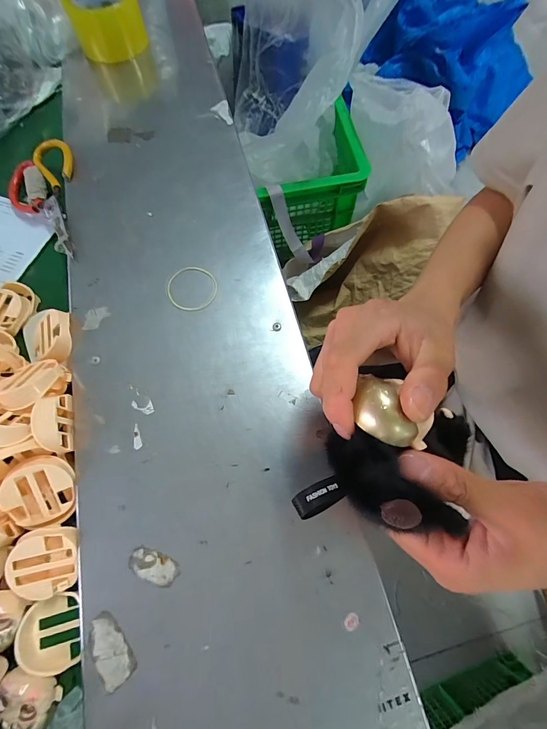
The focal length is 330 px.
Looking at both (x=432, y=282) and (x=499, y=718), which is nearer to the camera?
(x=432, y=282)

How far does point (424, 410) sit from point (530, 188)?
0.245m

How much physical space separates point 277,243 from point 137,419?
2.055 feet

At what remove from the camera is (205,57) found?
0.503 m

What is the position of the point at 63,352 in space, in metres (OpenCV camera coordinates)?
(-0.218, -0.012, 0.341)

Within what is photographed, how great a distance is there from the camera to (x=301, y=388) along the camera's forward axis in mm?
323

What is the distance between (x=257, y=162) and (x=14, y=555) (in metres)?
0.622

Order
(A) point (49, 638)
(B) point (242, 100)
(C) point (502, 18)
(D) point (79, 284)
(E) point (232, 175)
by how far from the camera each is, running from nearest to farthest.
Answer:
(A) point (49, 638)
(D) point (79, 284)
(E) point (232, 175)
(B) point (242, 100)
(C) point (502, 18)

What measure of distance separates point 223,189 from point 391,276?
36.8 cm

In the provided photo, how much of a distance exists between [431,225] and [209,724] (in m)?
0.700

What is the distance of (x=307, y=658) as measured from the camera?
0.818ft

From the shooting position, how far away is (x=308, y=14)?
0.685 meters

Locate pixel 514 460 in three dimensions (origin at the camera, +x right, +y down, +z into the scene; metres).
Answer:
(0.250, 0.099, 0.340)

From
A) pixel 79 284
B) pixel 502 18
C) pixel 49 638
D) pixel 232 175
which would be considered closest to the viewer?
pixel 49 638

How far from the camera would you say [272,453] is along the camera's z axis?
30.3 cm

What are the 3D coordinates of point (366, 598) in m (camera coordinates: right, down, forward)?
(0.074, 0.186, 0.261)

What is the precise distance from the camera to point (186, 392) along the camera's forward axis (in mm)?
326

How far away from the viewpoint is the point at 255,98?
777 mm

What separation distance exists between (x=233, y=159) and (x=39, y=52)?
374 mm

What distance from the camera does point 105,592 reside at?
0.871 ft

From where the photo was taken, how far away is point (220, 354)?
1.118 feet

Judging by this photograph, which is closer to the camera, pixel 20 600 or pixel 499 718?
pixel 20 600

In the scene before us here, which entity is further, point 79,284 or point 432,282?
point 79,284
